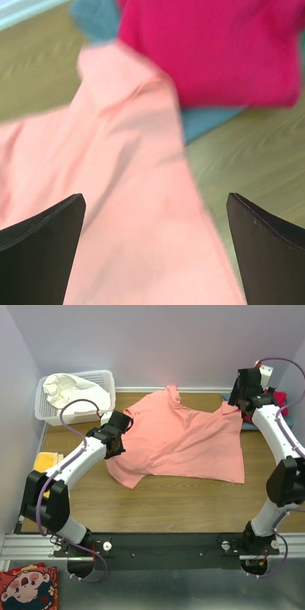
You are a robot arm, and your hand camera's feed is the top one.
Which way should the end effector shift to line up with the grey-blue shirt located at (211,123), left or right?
right
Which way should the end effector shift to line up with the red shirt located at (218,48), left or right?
right
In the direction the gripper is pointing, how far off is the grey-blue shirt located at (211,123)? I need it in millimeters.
166 millimeters
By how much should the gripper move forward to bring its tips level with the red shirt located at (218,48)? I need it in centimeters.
18.1 centimeters
